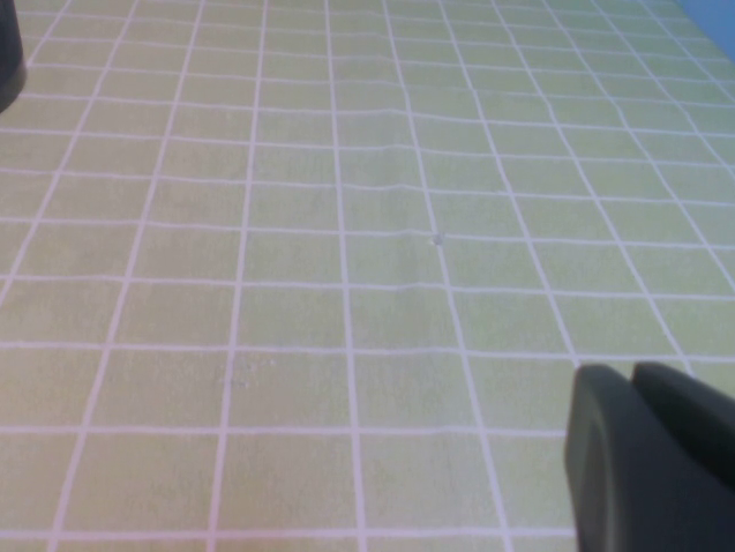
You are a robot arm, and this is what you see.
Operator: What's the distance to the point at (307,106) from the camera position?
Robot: Estimated at 47.9 cm.
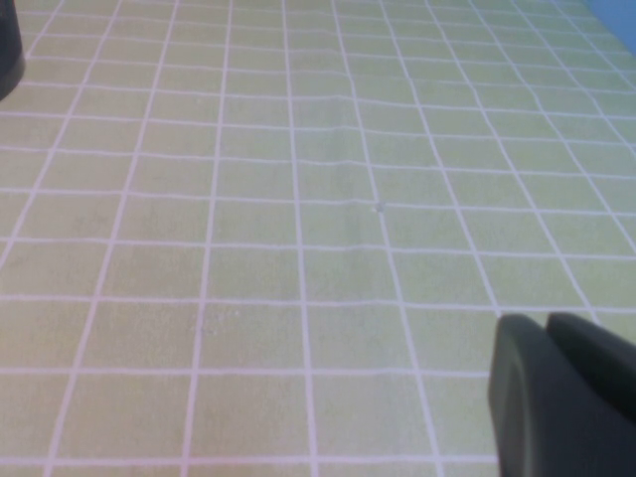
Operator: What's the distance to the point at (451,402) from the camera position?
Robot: Estimated at 28.0 cm.
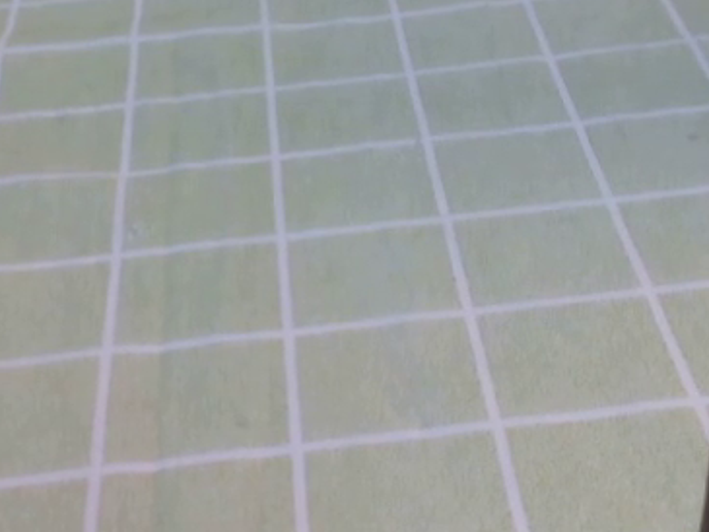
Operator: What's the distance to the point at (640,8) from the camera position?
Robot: Estimated at 42.1 cm.
